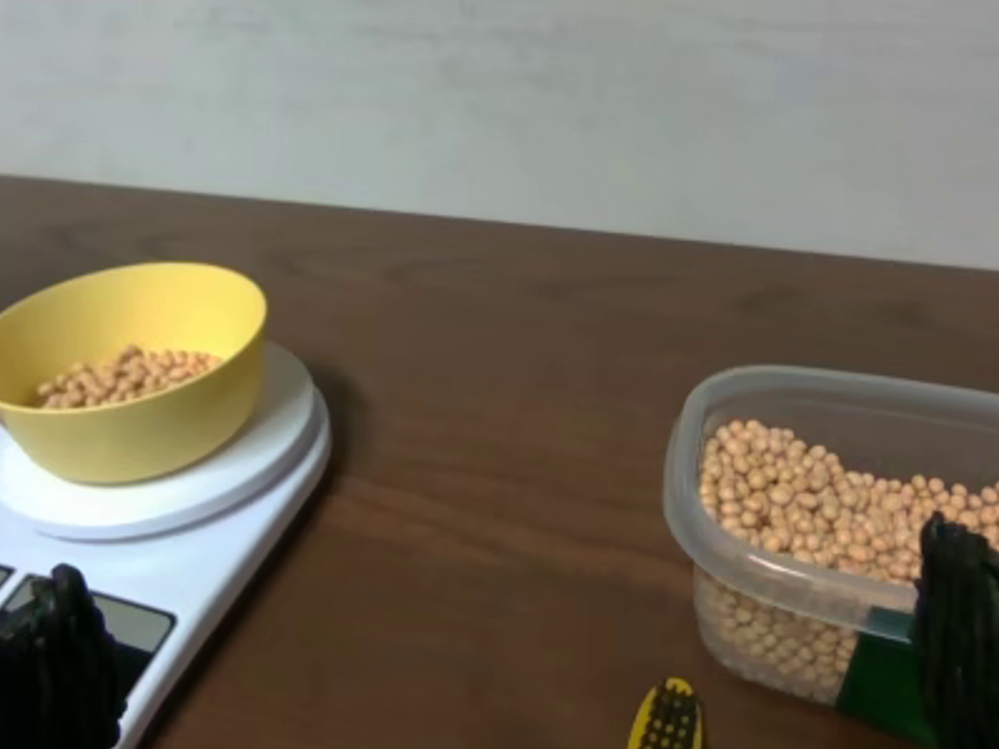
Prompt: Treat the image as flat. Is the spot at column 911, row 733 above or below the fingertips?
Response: Below

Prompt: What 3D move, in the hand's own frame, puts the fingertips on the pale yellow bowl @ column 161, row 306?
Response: Left by 15.7 cm, down by 7.4 cm, forward by 28.6 cm

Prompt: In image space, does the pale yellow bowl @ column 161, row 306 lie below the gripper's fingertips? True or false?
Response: False

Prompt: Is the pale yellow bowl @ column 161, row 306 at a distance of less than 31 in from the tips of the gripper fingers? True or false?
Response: True

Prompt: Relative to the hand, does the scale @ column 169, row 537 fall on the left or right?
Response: Left

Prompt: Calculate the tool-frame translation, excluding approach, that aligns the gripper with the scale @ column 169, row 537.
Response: Left by 12.5 cm, down by 13.1 cm

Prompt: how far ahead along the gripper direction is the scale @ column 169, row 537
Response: About 18.5 cm

